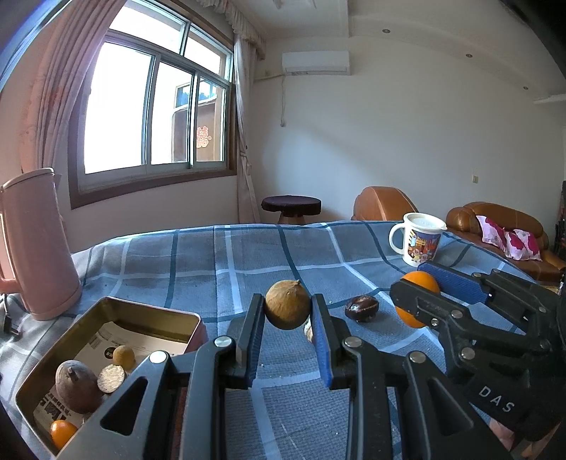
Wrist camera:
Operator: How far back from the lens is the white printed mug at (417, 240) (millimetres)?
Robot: 378 millimetres
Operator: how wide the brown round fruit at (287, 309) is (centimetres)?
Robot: 2.5 centimetres
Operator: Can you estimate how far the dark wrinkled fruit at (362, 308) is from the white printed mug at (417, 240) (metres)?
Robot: 0.232 metres
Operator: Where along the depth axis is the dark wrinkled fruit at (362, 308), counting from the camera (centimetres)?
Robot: 24.8 centimetres
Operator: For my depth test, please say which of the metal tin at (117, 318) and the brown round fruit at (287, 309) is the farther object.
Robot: The metal tin
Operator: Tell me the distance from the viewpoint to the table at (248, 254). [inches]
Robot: 15.0 inches
